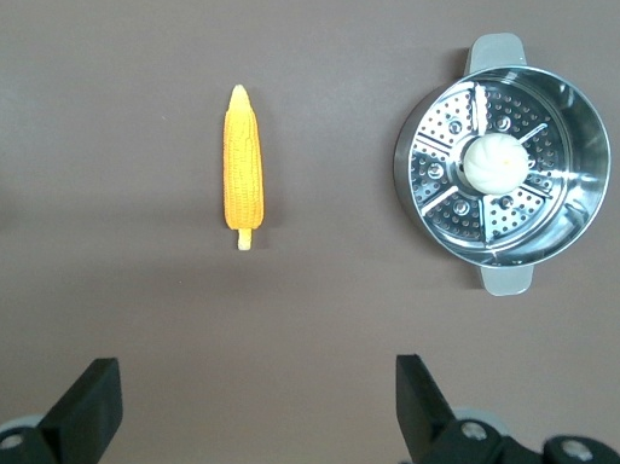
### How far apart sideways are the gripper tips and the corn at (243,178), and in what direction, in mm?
44 mm to the left or so.

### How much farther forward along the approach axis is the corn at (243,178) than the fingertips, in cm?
42.8 cm forward.

